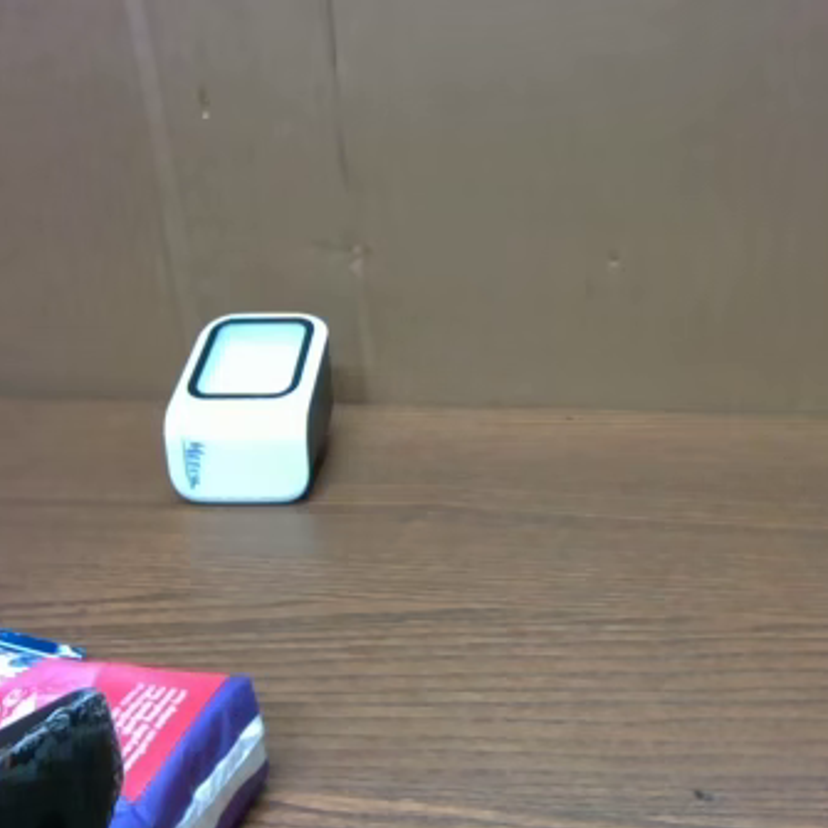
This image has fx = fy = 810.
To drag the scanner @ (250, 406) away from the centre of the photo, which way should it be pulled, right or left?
left

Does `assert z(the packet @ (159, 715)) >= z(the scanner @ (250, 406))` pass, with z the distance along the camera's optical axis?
no

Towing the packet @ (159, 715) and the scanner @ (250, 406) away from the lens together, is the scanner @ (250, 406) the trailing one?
no

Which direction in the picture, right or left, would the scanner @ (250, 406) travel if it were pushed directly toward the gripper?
right

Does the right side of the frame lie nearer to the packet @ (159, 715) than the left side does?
no

